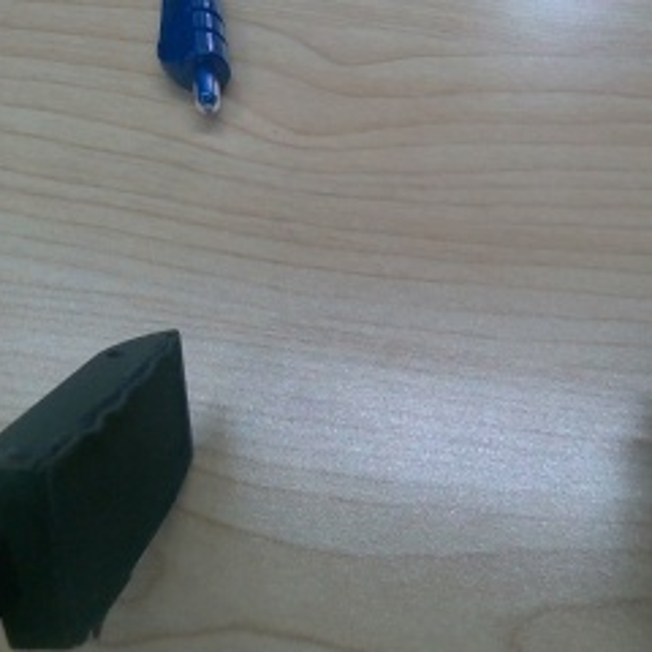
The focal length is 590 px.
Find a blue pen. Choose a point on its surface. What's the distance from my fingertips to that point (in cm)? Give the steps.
Where the fingertips would meet: at (436, 371), depth ≈ 11.2 cm
Blue pen: at (194, 44), depth ≈ 13.5 cm
Ahead = object depth - fingertip depth = 13.5 - 11.2 = 2.3 cm
Right of the fingertips ≈ -5.4 cm
Down from the fingertips ≈ -7.4 cm
Distance = √(ahead² + right² + down²) = √(2.3² + (-5.4)² + (-7.4)²) = 9.4 cm
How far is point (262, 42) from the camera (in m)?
0.15
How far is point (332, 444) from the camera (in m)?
0.10
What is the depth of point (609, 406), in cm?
10.5
